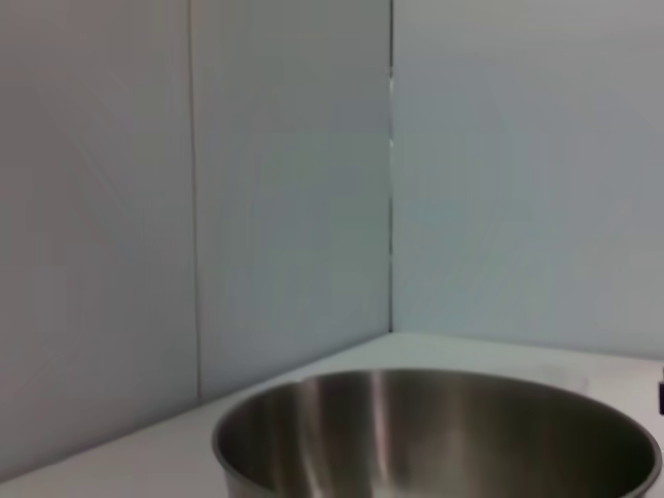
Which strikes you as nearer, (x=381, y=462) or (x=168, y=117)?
(x=381, y=462)

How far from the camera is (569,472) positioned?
344mm

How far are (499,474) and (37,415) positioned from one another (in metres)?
0.360

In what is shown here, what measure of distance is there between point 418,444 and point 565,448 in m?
0.092

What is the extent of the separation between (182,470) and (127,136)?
0.291 m

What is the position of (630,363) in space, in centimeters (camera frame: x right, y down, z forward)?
(38.3, 14.1, 80.0)

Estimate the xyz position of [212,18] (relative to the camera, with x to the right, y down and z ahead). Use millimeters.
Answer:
(-115, -238, 648)

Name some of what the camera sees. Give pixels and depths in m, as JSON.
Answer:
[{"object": "bowl", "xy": [436, 436], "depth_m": 0.404}]

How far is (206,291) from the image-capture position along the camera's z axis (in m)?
0.657

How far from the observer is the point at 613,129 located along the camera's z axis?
79.0 cm

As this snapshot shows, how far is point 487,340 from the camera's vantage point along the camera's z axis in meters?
0.908

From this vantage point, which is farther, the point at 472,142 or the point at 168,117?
the point at 472,142

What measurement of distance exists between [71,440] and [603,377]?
58.1 centimetres

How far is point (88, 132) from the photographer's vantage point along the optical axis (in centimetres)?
53.8

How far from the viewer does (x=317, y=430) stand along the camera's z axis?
0.397 m

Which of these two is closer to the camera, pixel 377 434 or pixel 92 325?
pixel 377 434

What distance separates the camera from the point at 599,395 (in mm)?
680

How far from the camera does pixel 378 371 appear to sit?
42.1cm
